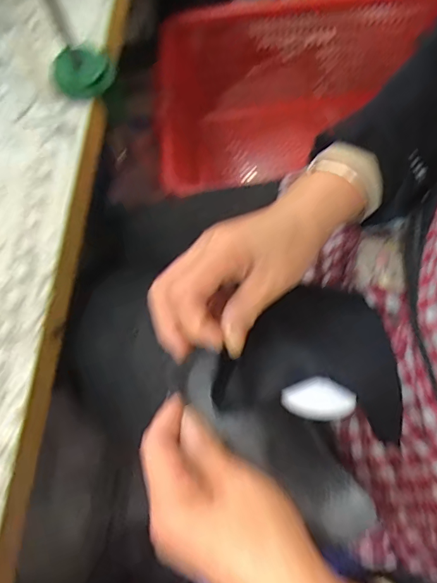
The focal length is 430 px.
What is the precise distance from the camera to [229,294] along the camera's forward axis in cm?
29.5

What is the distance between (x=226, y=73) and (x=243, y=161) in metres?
0.206

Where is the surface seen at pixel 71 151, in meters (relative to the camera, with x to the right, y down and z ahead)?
(-0.141, -0.135, 0.413)

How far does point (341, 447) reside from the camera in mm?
347

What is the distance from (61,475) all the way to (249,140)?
0.860m

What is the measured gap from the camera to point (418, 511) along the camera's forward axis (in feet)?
1.058

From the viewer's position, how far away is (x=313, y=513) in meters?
0.275

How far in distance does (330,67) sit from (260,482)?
3.099 ft

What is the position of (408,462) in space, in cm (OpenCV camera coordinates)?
(14.4, 12.9, 32.5)

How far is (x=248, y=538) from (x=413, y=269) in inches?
9.20

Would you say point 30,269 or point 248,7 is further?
point 248,7

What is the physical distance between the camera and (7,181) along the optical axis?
40.4 cm

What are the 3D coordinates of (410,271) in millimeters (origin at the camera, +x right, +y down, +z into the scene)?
(153, -16, 340)

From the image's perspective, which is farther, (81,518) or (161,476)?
(81,518)

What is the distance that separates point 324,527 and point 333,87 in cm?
95.6

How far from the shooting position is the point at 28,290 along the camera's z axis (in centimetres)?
36.1

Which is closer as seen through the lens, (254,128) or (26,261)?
(26,261)

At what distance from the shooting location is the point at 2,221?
385 mm

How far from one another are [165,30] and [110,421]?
0.702 meters

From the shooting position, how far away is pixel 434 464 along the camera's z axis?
12.46 inches

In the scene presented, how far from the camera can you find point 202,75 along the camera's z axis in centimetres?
93.7

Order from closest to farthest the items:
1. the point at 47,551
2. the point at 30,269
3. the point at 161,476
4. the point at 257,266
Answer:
the point at 161,476 → the point at 257,266 → the point at 30,269 → the point at 47,551

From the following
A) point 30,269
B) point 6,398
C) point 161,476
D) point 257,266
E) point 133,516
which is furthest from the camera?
point 133,516
